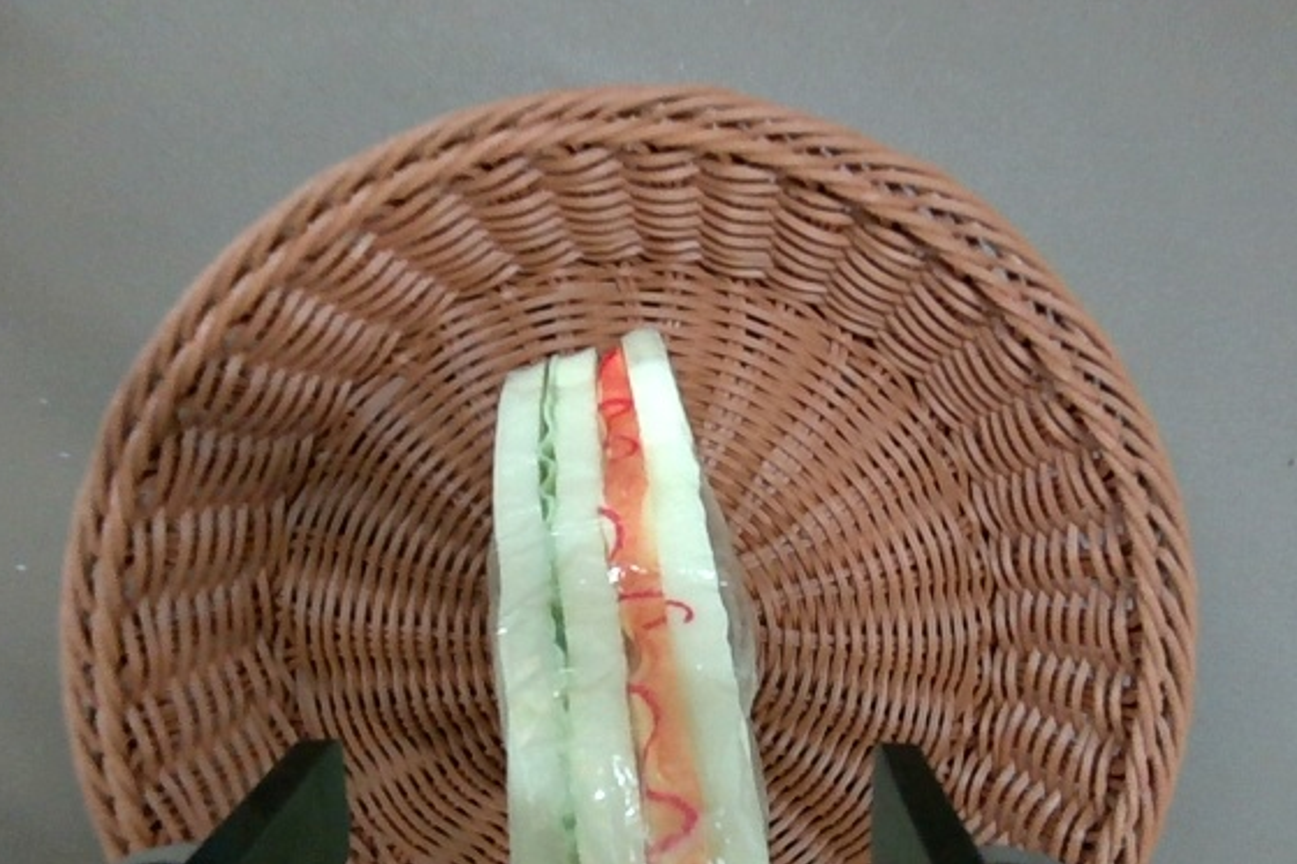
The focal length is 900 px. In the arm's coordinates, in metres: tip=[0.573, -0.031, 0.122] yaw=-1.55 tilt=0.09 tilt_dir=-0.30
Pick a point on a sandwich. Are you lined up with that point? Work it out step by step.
Sandwich: pixel (621, 670)
Spot straight below the gripper: (617, 738)
Offset right in the image ≈ 0.000 m
Offset up in the image ≈ 0.010 m
Image right, in the arm's axes = (cos(yaw), sin(yaw)) = (cos(-1.55), sin(-1.55)) = (0.021, -1.000)
Image up, in the arm's axes = (-sin(yaw), cos(yaw)) = (1.000, 0.021)
Move = offset right × image right + offset up × image up = 0.000 × (0.021, -1.000) + 0.010 × (1.000, 0.021) = (0.010, 0.000) m
Goal = tip + move = (0.573, -0.031) + (0.010, 0.000) = (0.583, -0.031) m
Length of the move = √(0.010² + 0.000²) = 0.010 m
Lined up (within 0.02 m)? 0.010 < 0.02, so yes
